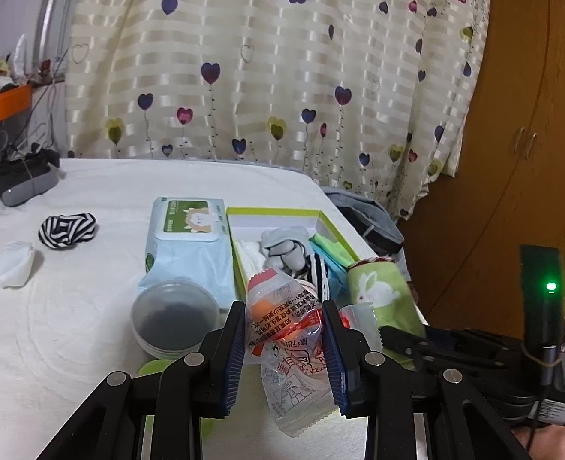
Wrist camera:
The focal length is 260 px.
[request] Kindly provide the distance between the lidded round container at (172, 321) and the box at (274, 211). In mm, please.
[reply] approx 245 millimeters
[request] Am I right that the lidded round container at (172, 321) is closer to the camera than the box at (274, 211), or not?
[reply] Yes
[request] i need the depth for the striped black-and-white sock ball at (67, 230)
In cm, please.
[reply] Around 25.7 centimeters.
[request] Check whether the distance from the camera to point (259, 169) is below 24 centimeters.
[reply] No
